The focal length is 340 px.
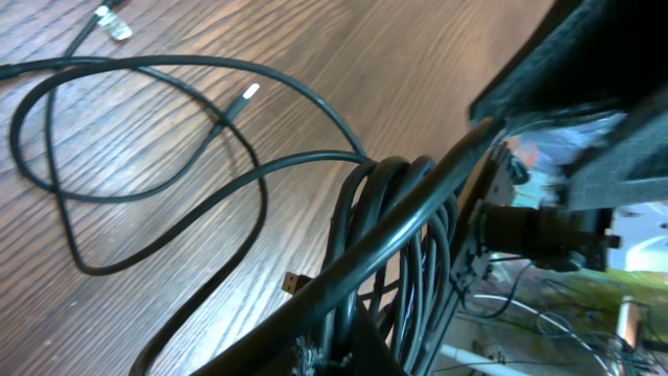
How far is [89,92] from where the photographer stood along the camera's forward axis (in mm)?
209

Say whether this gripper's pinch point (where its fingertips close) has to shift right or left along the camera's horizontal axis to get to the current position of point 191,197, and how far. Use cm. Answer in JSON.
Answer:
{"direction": "left", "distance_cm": 10.5}

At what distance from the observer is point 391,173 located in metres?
0.091

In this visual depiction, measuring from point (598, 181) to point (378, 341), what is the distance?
0.078 metres

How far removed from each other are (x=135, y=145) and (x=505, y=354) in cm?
155.2

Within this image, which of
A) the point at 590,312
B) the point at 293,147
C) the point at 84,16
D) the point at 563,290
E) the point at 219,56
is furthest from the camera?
the point at 563,290

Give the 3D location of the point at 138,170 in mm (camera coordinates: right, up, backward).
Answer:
(-133, 12, -227)

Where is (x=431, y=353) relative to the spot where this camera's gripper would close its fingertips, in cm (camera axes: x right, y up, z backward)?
(11.9, -16.8, -31.8)

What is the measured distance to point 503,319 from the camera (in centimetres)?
138.4

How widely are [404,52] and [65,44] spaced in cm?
32.4

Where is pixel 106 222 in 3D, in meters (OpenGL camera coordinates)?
(-0.146, -0.022, -0.216)

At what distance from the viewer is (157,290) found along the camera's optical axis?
0.769ft

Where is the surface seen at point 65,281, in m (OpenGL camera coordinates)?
(-0.163, -0.056, -0.202)

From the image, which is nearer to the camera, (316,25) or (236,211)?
(236,211)

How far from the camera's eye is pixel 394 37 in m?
0.389

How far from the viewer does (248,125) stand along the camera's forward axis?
27.7 cm

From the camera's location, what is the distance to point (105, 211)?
0.215 meters

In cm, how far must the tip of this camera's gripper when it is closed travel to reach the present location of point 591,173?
8.0

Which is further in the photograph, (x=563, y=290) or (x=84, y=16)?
(x=563, y=290)

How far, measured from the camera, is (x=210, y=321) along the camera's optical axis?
10.16 inches

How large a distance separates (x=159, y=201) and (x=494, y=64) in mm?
530

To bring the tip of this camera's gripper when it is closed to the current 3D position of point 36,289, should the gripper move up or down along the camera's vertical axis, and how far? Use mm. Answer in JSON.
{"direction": "down", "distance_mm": 25}

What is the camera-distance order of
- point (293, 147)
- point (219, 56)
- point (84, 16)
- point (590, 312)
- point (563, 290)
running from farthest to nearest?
point (563, 290) > point (590, 312) > point (293, 147) > point (219, 56) > point (84, 16)

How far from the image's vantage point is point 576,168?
9.0 centimetres

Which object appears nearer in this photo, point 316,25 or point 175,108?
point 175,108

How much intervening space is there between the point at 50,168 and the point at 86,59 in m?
0.070

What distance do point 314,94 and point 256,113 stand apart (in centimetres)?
6.5
